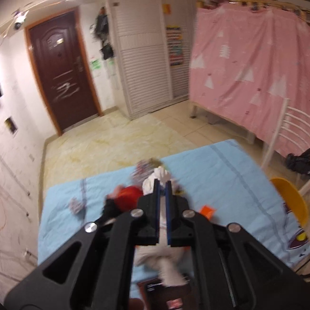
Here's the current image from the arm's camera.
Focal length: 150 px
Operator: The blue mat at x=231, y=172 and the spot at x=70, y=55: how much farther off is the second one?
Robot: Around 1.25 m
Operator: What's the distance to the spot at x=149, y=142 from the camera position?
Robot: Around 1.68 m
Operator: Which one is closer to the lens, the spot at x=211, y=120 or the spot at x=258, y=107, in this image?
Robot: The spot at x=258, y=107
